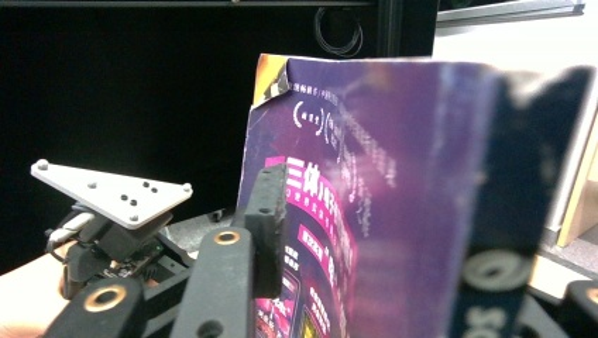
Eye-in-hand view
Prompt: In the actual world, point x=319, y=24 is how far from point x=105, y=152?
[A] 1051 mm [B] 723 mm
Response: A

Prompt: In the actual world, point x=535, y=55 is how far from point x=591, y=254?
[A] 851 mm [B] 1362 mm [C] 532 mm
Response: A

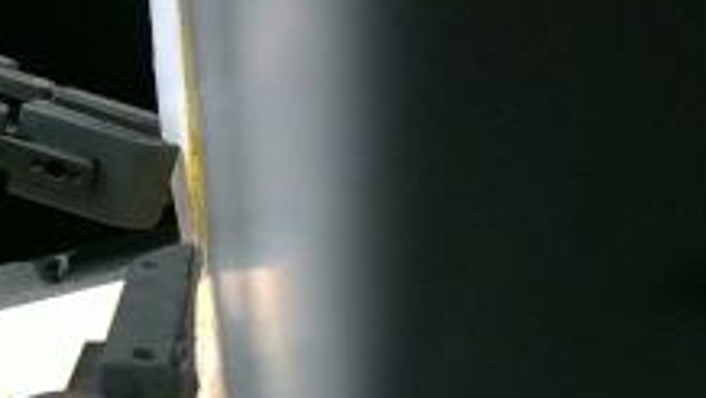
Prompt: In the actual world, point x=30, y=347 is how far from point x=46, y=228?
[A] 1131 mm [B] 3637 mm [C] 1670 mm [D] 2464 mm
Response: A

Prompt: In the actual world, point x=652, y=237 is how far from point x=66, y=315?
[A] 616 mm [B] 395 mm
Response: B

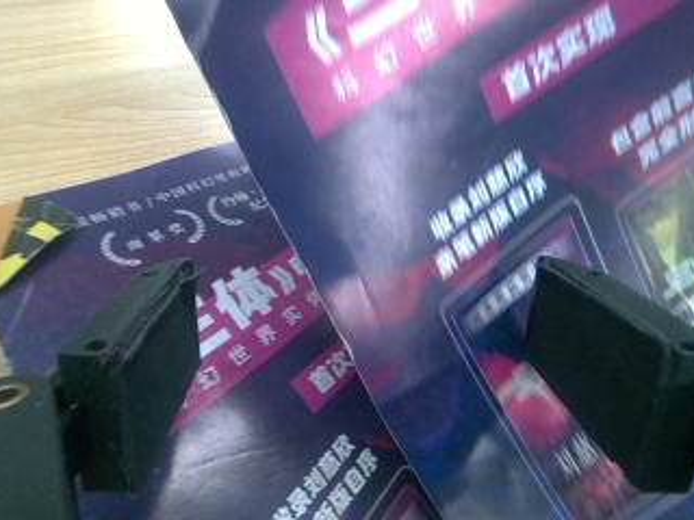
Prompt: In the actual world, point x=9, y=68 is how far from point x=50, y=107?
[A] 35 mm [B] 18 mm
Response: A

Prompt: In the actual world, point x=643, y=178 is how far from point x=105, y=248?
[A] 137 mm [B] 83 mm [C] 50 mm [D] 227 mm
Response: A

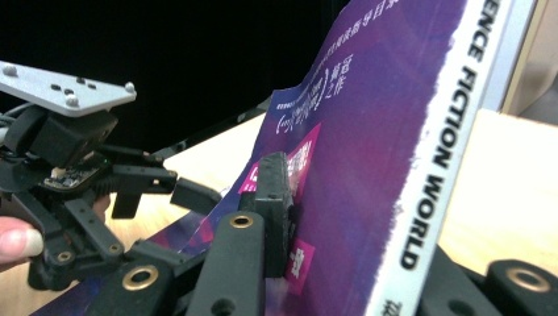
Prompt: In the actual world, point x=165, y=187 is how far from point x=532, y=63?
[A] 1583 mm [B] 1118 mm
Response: A

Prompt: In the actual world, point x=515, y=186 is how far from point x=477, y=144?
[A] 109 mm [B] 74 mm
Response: B

